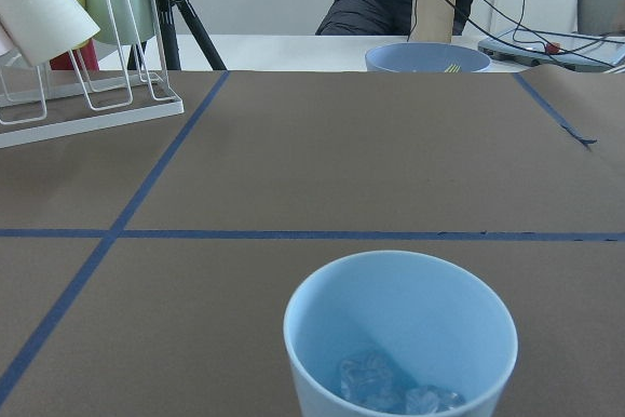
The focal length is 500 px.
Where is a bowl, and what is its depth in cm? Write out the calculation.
Pixel: (402, 57)
Edge pixels: (365, 57), (488, 57)
Apparent size = 488 - 365 = 123 px
Real size ≈ 19.6 cm
Distance from the camera = focal length × real size / apparent size = 500 × 19.6 / 123 = 79.7 cm
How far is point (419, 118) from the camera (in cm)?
55.4
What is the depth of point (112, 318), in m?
0.288
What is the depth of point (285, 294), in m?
0.306
